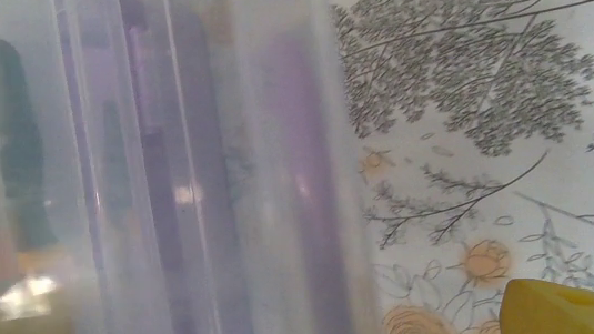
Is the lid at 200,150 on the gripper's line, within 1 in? No.
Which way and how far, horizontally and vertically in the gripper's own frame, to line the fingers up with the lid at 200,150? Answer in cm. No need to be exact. 5 cm left and 4 cm down.
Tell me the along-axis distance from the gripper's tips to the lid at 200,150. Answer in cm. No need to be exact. 15 cm.
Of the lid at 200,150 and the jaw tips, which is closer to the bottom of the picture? The jaw tips.
